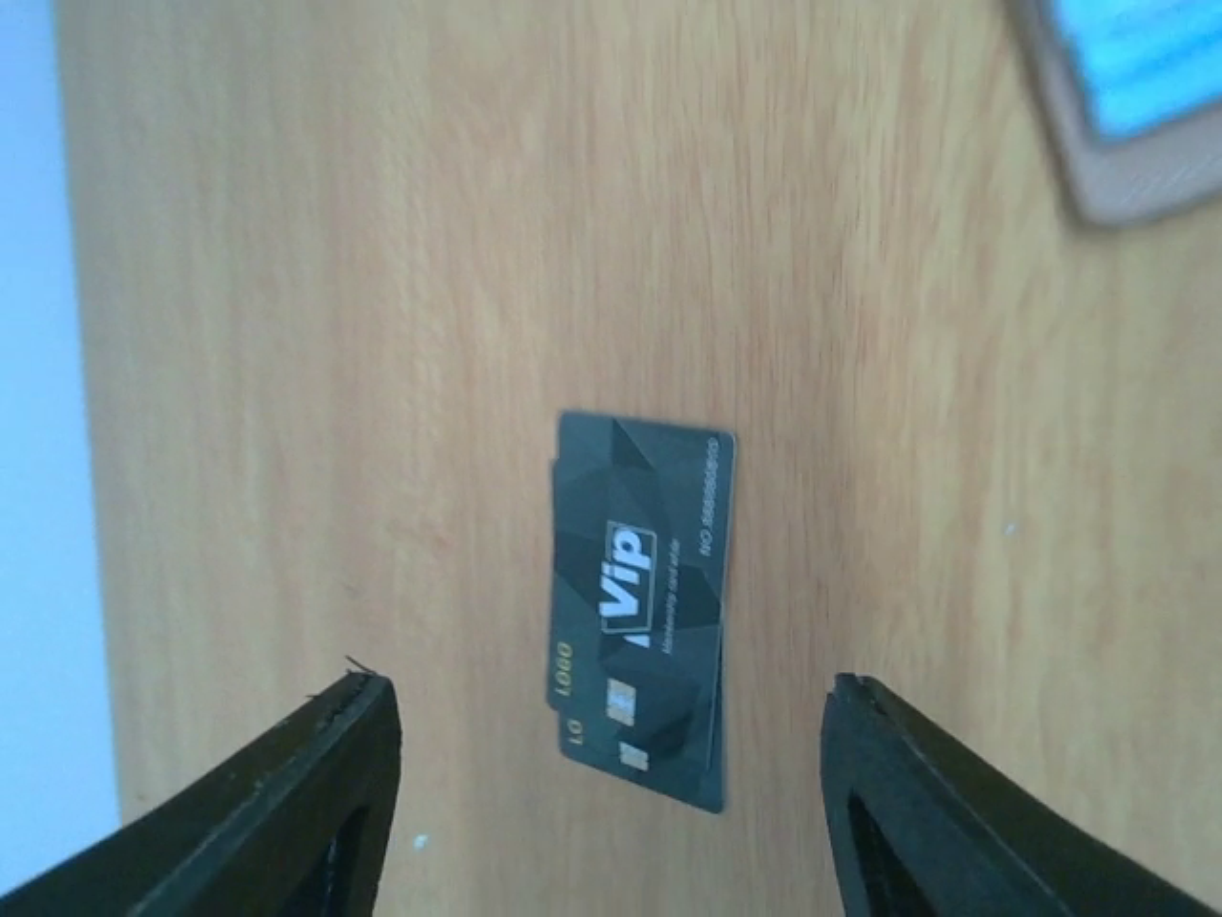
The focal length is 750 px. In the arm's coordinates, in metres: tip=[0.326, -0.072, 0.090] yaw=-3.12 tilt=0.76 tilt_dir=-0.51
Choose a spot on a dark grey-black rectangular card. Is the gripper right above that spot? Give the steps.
Dark grey-black rectangular card: pixel (638, 612)
Going straight down, the gripper lands at: (852, 590)
Offset right in the picture ≈ -0.054 m
Offset up in the picture ≈ -0.016 m
Picture right, in the arm's axes = (cos(yaw), sin(yaw)) = (cos(-3.12), sin(-3.12)) = (-1.000, -0.022)
Picture up, in the arm's axes = (-sin(yaw), cos(yaw)) = (0.022, -1.000)
Move = offset right · picture right + offset up · picture up = -0.054 · (-1.000, -0.022) + (-0.016) · (0.022, -1.000) = (0.054, 0.017) m
Goal = tip + move = (0.326, -0.072) + (0.054, 0.017) = (0.380, -0.055) m
Distance to move = √(0.054² + 0.017²) = 0.057 m
Lined up (within 0.02 m)? 0.057 ≥ 0.02, so no
